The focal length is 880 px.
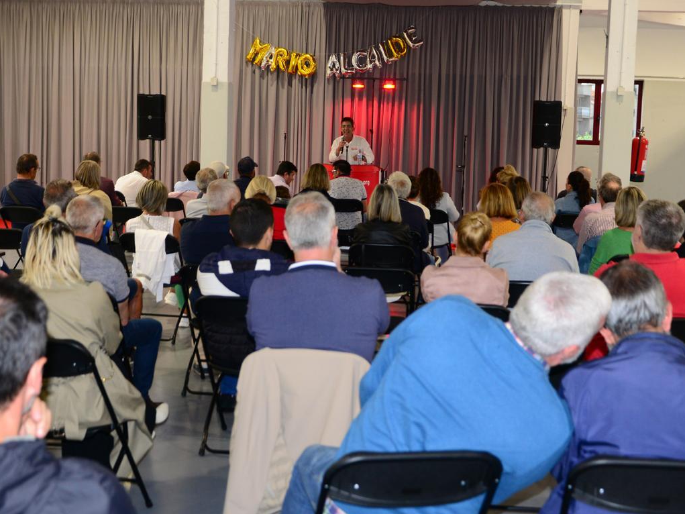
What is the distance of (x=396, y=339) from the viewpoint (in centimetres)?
225

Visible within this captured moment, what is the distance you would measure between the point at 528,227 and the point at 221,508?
2.34m

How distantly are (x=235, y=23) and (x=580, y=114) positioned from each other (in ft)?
23.4

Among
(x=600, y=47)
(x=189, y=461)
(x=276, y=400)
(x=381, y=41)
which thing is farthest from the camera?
(x=600, y=47)

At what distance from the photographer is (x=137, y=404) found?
3381 mm

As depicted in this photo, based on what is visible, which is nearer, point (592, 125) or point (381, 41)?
point (381, 41)

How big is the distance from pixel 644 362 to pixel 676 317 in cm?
191

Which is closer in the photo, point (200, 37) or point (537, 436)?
point (537, 436)

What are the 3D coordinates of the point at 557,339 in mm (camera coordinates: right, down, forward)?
(520, 201, 2124)

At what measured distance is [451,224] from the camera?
8.49 metres

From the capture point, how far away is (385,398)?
211 cm

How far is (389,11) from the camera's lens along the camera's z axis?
13.3 metres

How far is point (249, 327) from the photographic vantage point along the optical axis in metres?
3.05

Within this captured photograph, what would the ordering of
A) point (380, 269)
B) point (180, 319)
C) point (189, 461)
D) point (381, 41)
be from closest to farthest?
point (189, 461) < point (380, 269) < point (180, 319) < point (381, 41)

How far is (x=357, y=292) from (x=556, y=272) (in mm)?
889

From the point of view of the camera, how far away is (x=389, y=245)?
5.69 meters

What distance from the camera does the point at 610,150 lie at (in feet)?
32.0

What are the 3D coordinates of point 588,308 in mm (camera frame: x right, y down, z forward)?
(603, 126, 2147)

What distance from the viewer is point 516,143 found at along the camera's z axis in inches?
533

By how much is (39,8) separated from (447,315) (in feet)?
44.3

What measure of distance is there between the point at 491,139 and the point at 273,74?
11.6ft

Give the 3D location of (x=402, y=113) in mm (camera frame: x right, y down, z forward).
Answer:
(931, -2244, 13685)
